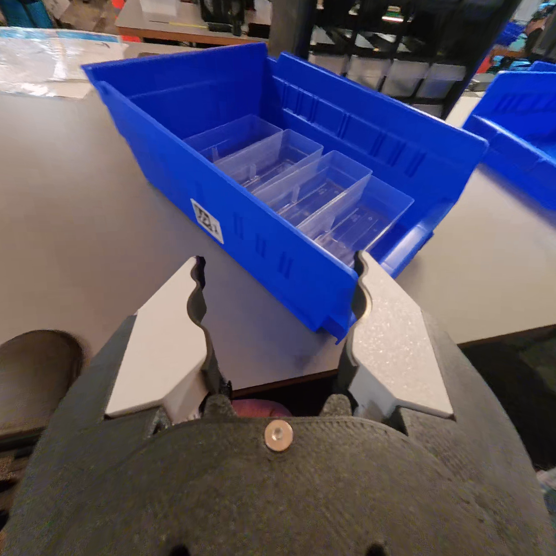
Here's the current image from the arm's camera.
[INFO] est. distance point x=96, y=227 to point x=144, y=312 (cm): 20.3
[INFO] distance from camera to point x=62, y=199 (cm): 24.6
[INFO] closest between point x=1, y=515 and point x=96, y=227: point x=1, y=515
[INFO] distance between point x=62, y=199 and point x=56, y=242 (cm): 6.2
